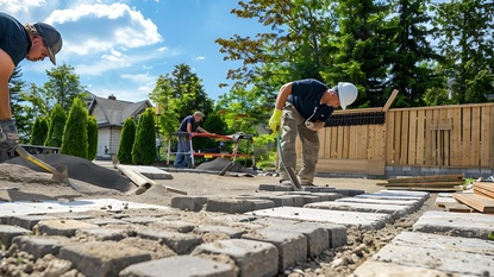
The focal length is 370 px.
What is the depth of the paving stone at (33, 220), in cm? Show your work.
Edge pixels: (6, 220), (56, 218)
Real span: about 22.2 cm
Span in pixels = sqrt((56 - 6)^2 + (220 - 218)^2) = 50 px
Depth = focal length * real span / span in pixels = 370 * 22.2 / 50 = 164.3 cm
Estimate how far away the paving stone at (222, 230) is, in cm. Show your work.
Edge pixels: (195, 227), (243, 233)
Real span: about 20.0 cm
Span in pixels = sqrt((243 - 195)^2 + (233 - 227)^2) = 48 px
Depth = focal length * real span / span in pixels = 370 * 20.0 / 48 = 154.2 cm
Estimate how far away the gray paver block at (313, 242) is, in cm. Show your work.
Edge pixels: (276, 224), (317, 255)
Real span: about 21.4 cm
Span in pixels = sqrt((317 - 276)^2 + (255 - 224)^2) = 51 px
Depth = focal length * real span / span in pixels = 370 * 21.4 / 51 = 155.3 cm
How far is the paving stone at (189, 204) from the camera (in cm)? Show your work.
Edge pixels: (170, 201), (206, 203)
Real span: about 25.4 cm
Span in pixels = sqrt((206 - 170)^2 + (203 - 201)^2) = 36 px
Depth = focal length * real span / span in pixels = 370 * 25.4 / 36 = 261.1 cm
